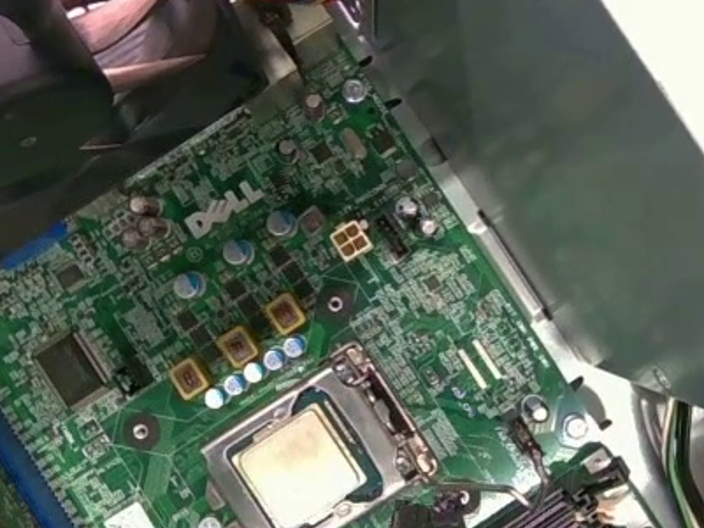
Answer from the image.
Give me the depth of pixel <504, 509>. (in centimetres)
22.6 centimeters

Of pixel <431, 376> and pixel <162, 21>, which sits deeper in the scene?
pixel <431, 376>

Give me the depth of pixel <120, 202>. (in centimetres)
23.2 centimeters

Report the depth value at pixel <316, 97>. (in centimetres)
22.2 centimeters

What distance is pixel <455, 420> from the camera at, in centimetres?
22.8 centimeters

Depth to pixel <55, 186>, please. (in centimetres)
17.5 centimeters

